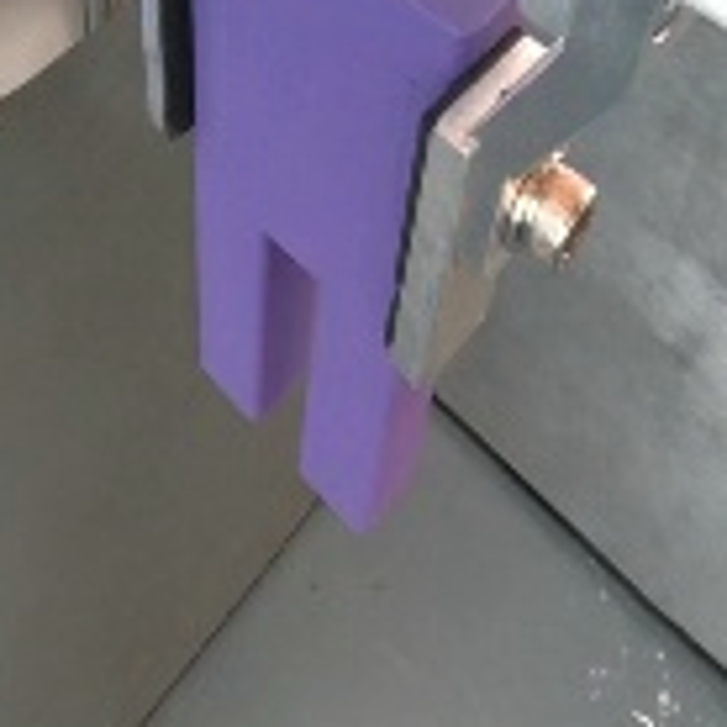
Let me know whether the point at (x=329, y=687) is farther from the camera than 200 mm.
Yep
The point at (x=587, y=260) and the point at (x=44, y=366): which of them is farther from the lens?
The point at (x=587, y=260)
The point at (x=71, y=624) vs the point at (x=708, y=387), which is nearer the lens?
The point at (x=71, y=624)
What distance is the point at (x=113, y=129) from the camera at?
347 mm
Depth estimate for the point at (x=192, y=582), please.
382 mm
In three-dimensional space, how far apart are the point at (x=113, y=129) and the point at (x=329, y=687)?
220 mm
